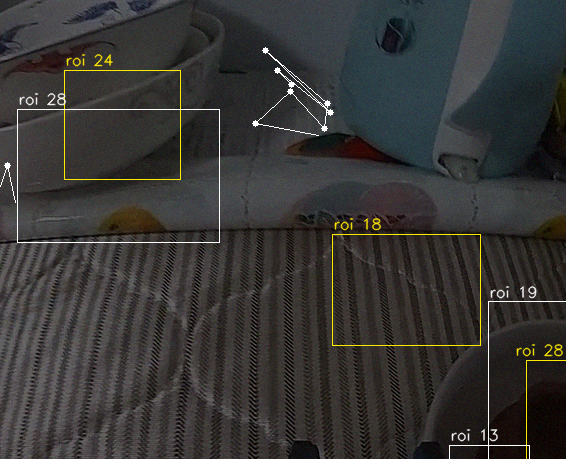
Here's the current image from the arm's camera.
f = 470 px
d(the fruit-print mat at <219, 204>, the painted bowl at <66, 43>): 118 mm
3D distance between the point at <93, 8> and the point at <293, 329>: 296 mm
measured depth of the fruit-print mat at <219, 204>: 245 mm
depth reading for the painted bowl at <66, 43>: 197 mm
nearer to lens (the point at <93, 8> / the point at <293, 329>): The point at <293, 329>
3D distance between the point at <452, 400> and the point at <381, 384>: 62 mm
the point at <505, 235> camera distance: 263 mm
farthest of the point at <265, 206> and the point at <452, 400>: The point at <265, 206>
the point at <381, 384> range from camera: 199 mm
